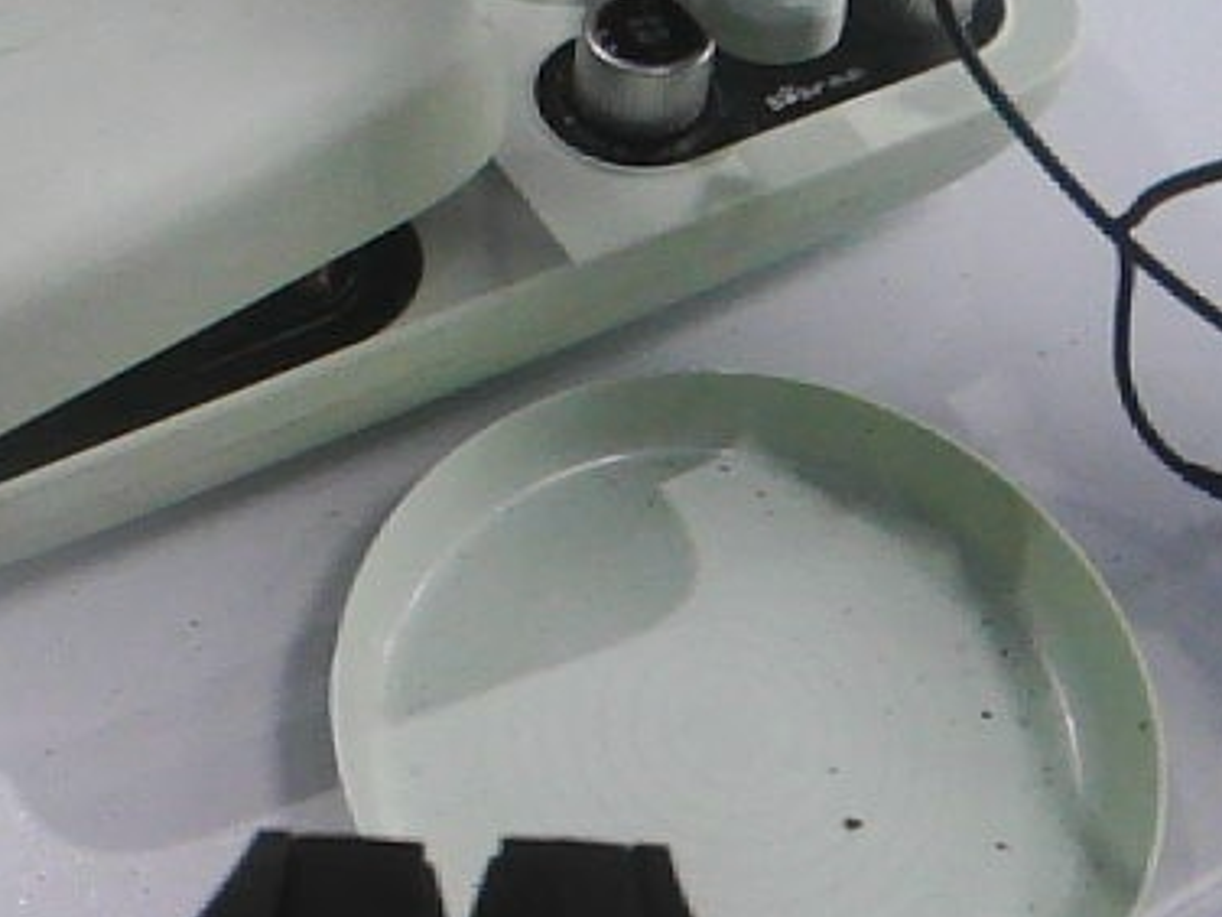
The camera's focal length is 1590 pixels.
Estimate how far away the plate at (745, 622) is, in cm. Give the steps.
Actual span: about 18.4 cm
Edge pixels: (391, 520), (1134, 901)
Span in pixels = sqrt((1134 - 391)^2 + (901 - 520)^2) = 835 px
Distance from the camera = focal length * actual span / span in pixels = 1590 * 18.4 / 835 = 35.0 cm
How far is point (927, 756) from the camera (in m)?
0.368
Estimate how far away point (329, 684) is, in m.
0.351
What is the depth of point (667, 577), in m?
0.390
